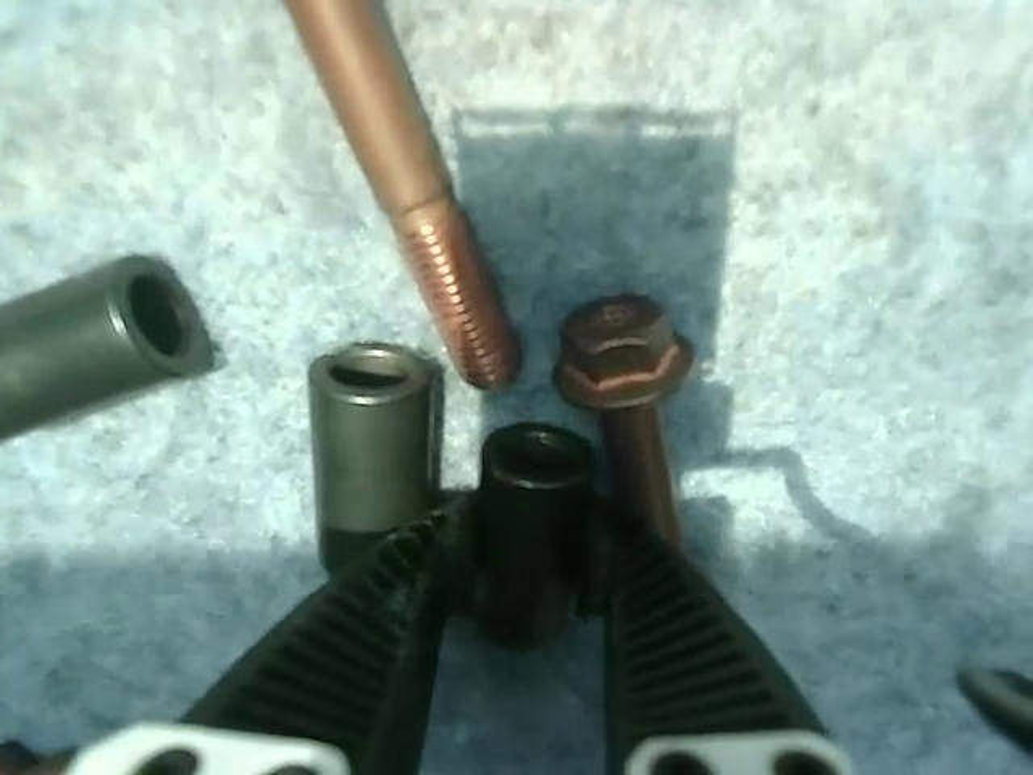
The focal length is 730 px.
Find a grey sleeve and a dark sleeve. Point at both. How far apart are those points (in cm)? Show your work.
Grey sleeve: pixel (373, 431), depth ~ 10.1 cm
Dark sleeve: pixel (531, 541), depth ~ 10.9 cm
Offset across the image ~ 2.8 cm
Depth offset = 10.9 - 10.1 = 0.8 cm
Distance = sqrt(offset across the image**2 + depth offset**2) = sqrt(2.8**2 + 0.8**2) = 2.9 cm
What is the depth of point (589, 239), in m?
0.10
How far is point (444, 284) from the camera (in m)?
0.10
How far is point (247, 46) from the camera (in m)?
0.09
